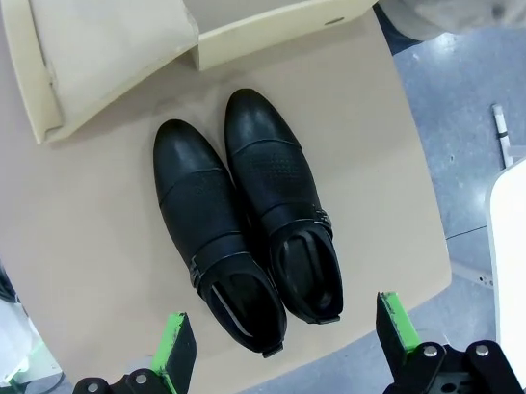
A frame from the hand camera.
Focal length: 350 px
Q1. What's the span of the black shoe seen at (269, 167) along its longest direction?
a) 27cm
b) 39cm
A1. a)

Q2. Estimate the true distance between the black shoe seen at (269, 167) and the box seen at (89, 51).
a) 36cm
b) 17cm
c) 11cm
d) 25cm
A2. d)

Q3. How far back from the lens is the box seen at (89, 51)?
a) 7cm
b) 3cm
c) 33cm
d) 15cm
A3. c)

